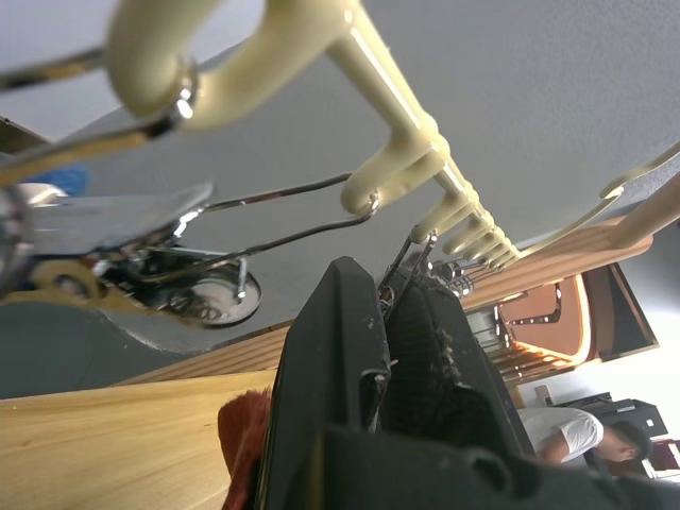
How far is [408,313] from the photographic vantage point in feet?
0.27

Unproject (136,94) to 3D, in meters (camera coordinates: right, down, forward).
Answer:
(-0.031, -0.024, 0.061)

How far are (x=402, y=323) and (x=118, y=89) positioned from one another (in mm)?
63

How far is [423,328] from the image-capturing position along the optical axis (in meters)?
0.07

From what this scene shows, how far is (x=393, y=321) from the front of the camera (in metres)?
0.08

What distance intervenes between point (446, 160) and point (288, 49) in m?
0.04

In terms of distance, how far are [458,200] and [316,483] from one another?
8.3 cm

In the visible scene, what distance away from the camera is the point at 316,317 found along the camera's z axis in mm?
73

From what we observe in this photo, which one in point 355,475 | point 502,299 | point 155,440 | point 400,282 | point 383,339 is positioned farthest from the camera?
point 502,299

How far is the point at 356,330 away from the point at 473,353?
0.02 metres

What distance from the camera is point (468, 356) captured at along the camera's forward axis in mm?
68

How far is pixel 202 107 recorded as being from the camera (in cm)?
6.6

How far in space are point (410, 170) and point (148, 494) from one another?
28.5 centimetres

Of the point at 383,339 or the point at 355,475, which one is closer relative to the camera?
the point at 355,475

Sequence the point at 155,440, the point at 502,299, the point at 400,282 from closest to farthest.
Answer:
the point at 400,282 < the point at 155,440 < the point at 502,299

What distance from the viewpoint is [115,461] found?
10.29 inches

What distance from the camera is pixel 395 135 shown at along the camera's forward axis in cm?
8.3

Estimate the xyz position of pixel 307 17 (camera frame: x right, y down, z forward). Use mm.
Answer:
(-5, -33, 57)

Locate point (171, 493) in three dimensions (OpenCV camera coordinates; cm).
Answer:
(-11.5, 16.2, 27.9)

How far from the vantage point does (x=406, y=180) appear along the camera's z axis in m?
0.09

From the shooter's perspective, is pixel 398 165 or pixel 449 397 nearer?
pixel 449 397

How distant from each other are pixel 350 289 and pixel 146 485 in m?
0.28

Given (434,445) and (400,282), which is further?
(400,282)
